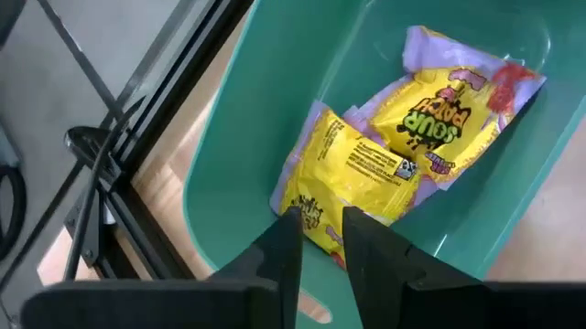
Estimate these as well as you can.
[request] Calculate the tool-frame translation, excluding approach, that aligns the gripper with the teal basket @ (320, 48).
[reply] Right by 0.5 centimeters and up by 6.2 centimeters.
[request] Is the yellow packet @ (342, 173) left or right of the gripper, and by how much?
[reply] Right by 1.6 centimeters.
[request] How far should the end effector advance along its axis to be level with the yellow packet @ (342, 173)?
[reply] 6.0 centimeters.
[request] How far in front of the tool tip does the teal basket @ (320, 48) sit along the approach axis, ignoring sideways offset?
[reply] 10.6 centimeters.
